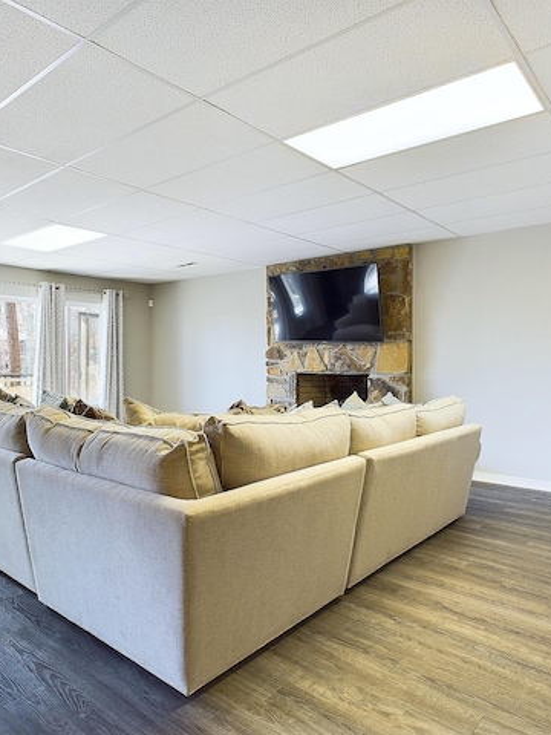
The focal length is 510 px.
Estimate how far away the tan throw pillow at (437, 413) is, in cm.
333.6
